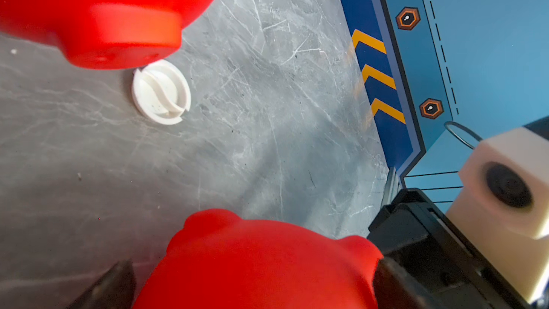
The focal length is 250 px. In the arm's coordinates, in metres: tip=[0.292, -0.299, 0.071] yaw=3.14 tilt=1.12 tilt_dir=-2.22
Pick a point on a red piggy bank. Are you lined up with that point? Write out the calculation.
Red piggy bank: pixel (262, 290)
Going straight down, the gripper lands at: (256, 273)
Offset right in the image ≈ -0.016 m (measured parallel to the ground, though from here the point appears right of the landing spot)
Offset up in the image ≈ -0.001 m
Image right, in the arm's axes = (cos(yaw), sin(yaw)) = (cos(3.14), sin(3.14)) = (-1.000, 0.002)
Image up, in the arm's axes = (-sin(yaw), cos(yaw)) = (-0.002, -1.000)
Move = offset right × image right + offset up × image up = -0.016 × (-1.000, 0.002) + (-0.001) × (-0.002, -1.000) = (0.016, 0.001) m
Goal = tip + move = (0.292, -0.299) + (0.016, 0.001) = (0.308, -0.298) m
Distance to move = √(0.016² + 0.001²) = 0.016 m
Lined up (within 0.02 m)? 0.016 < 0.02, so yes
